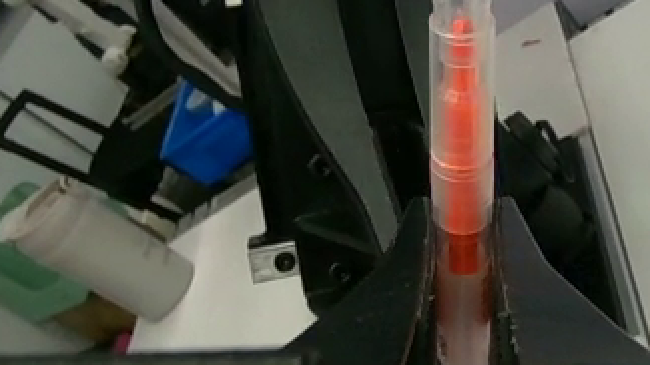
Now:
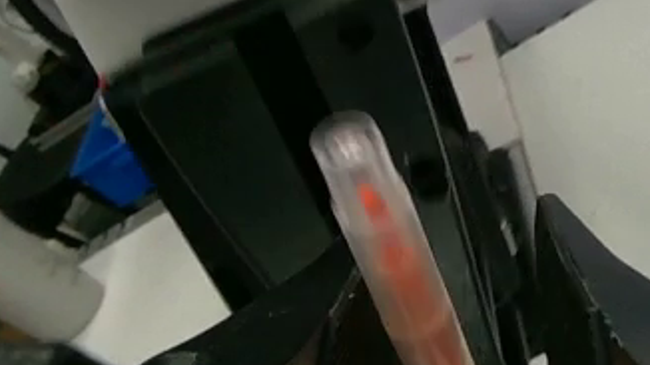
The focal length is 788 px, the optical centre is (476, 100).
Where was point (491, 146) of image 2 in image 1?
[560, 134]
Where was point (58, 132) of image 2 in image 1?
[147, 112]
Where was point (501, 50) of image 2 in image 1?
[570, 33]
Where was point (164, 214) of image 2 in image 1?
[247, 195]
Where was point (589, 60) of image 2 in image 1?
out of view
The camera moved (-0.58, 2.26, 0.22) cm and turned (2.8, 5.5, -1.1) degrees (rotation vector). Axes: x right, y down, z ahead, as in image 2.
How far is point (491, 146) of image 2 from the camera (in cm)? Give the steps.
In image 1: (560, 134)
Lens distortion: small
Without the rotation = (560, 134) rotated by (-2.8, -5.5, 1.1) degrees = (483, 173)
Parallax in y = 173 - 146 = 27 px
Pixels from centre = 173 - 100 = 73 px
Depth = (focal length × move down - pixels from centre × move ahead) / parallax = (788 × 2.26 - 73 × 0.22) / 27 = (1780.88 - 16.06) / 27 = 1764.82 / 27 = 65.4 cm
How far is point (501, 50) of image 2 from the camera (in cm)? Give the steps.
In image 1: (570, 33)
Lens distortion: small
Without the rotation = (570, 33) rotated by (-2.8, -5.5, 1.1) degrees = (495, 73)
Parallax in y = 73 - 50 = 23 px
Pixels from centre = 73 - 100 = -27 px
Depth = (focal length × move down - pixels from centre × move ahead) / parallax = (788 × 2.26 - (-27) × 0.22) / 23 = (1780.88 - (-5.94)) / 23 = 1786.82 / 23 = 77.7 cm
